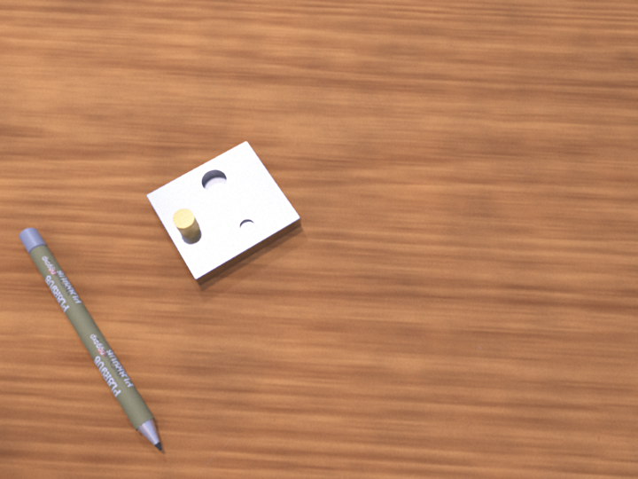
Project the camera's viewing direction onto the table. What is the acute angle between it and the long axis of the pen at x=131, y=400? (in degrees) 38 degrees
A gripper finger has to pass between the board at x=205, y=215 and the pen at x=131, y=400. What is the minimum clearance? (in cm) 6 cm
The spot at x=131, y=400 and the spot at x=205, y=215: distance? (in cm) 10 cm
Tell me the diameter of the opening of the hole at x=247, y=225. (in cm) 1 cm
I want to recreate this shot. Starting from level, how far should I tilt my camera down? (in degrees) 68 degrees
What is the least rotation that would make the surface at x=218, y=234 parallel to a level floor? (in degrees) 0 degrees
